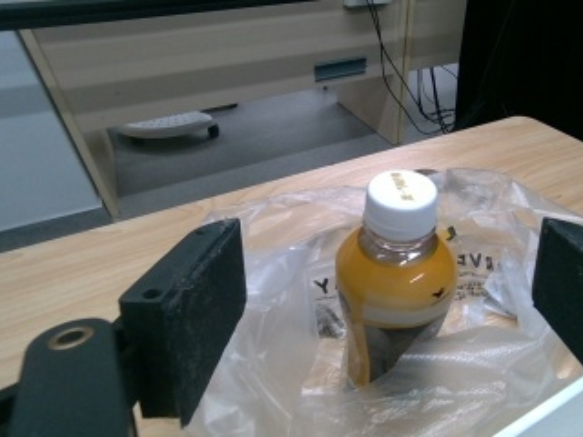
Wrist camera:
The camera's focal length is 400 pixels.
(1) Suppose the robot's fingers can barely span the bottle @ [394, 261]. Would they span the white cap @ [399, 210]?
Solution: Yes.
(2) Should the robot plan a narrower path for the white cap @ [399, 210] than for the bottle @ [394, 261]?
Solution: Yes.
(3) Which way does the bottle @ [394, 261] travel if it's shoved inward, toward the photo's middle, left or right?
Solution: Left.
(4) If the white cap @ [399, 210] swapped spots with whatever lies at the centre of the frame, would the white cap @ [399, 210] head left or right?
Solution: Left.
